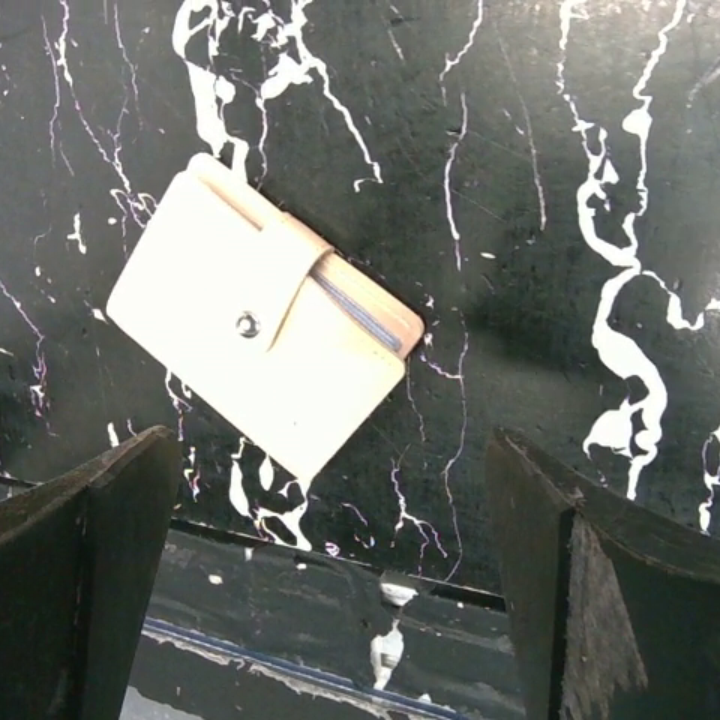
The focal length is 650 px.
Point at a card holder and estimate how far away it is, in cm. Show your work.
Pixel: (287, 338)
Edges: (148, 227), (373, 409)
Span in pixels = sqrt((373 - 148)^2 + (409 - 227)^2) = 289 px
Actual span ≈ 10.3 cm
Depth = focal length * actual span / span in pixels = 650 * 10.3 / 289 = 23.2 cm
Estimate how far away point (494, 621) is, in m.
0.264
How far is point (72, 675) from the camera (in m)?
0.095
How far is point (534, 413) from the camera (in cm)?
22.5
